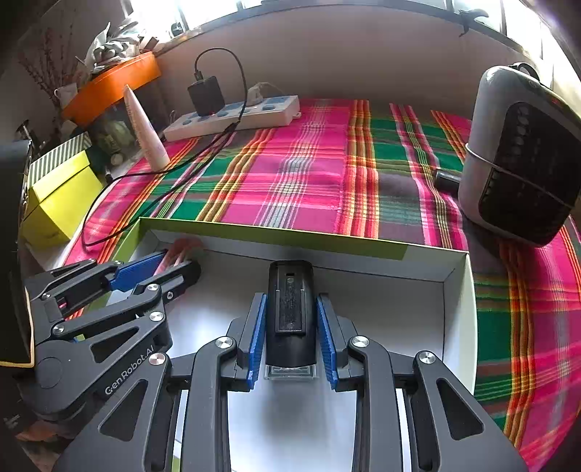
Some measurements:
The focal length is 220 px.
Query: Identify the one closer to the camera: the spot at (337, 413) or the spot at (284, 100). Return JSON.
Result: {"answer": "spot at (337, 413)"}
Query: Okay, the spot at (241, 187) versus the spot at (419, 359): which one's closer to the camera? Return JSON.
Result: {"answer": "spot at (419, 359)"}
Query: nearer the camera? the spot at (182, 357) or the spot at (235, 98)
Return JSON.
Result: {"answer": "spot at (182, 357)"}
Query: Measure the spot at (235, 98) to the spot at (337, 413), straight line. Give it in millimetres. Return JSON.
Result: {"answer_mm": 538}
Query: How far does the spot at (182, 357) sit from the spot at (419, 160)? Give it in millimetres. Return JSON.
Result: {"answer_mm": 259}
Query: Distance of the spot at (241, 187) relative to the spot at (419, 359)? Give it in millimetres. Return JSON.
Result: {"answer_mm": 199}
